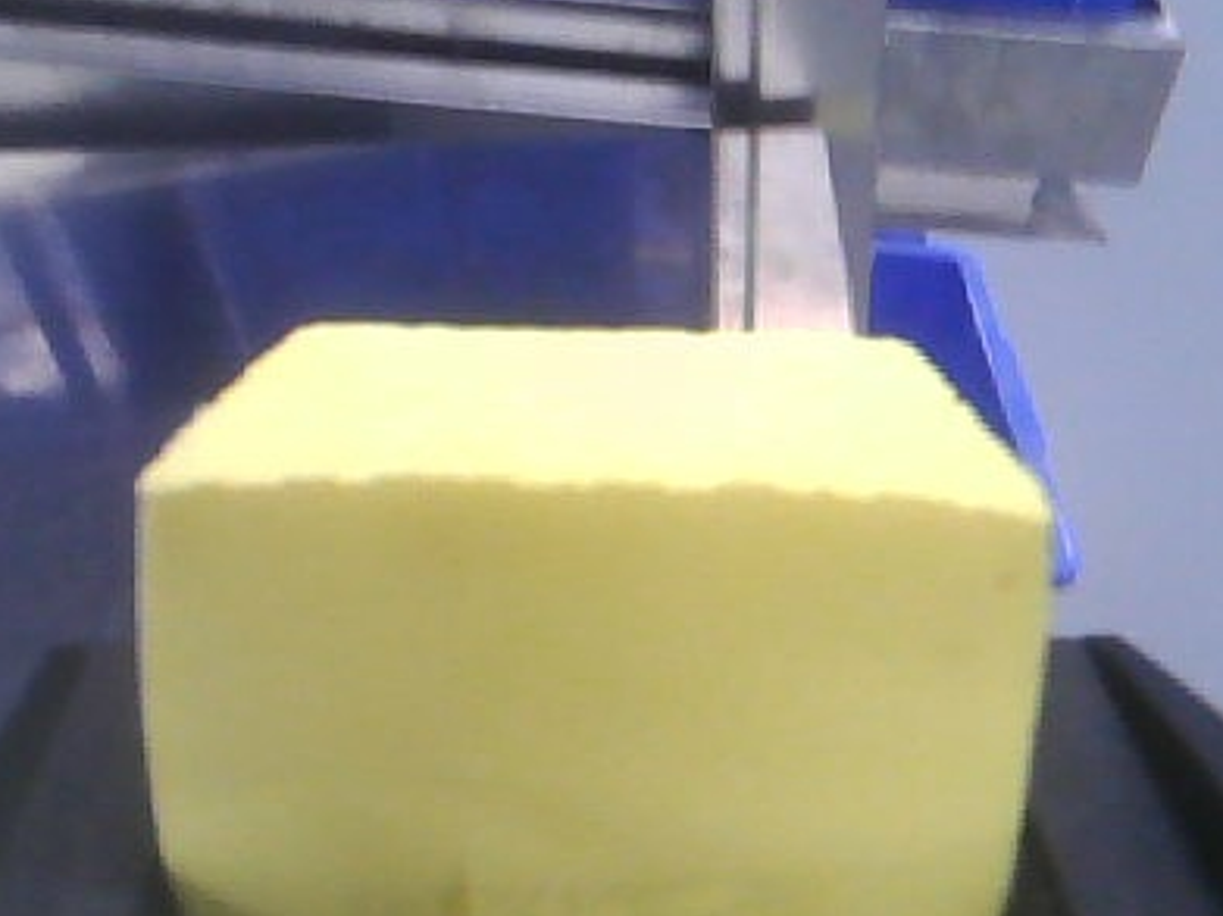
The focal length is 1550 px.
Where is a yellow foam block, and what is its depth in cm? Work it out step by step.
Position in the image: (589, 667)
Edges: (147, 722), (1026, 737)
Apparent size = sqrt((1026 - 147)^2 + (737 - 722)^2) = 879 px
Real size ≈ 4.9 cm
Distance from the camera = focal length * real size / apparent size = 1550 * 4.9 / 879 = 8.6 cm
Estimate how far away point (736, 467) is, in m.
0.083
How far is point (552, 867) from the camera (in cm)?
8.7
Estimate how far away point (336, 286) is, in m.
0.517
